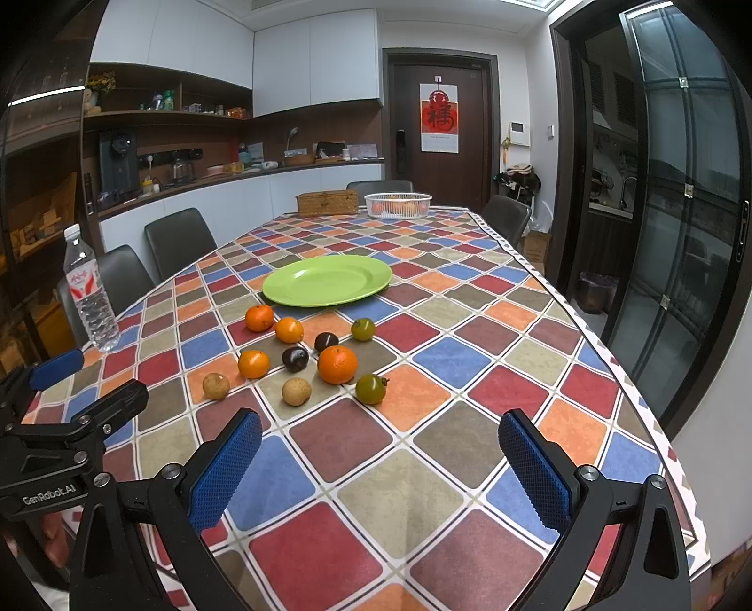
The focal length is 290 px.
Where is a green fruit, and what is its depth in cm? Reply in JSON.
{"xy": [372, 387], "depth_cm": 25.0}
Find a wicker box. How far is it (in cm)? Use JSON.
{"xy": [322, 202], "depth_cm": 110.0}
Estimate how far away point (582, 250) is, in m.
1.704
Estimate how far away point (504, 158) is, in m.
1.996
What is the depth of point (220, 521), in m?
0.150
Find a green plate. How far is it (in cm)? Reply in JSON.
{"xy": [332, 278], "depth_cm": 50.8}
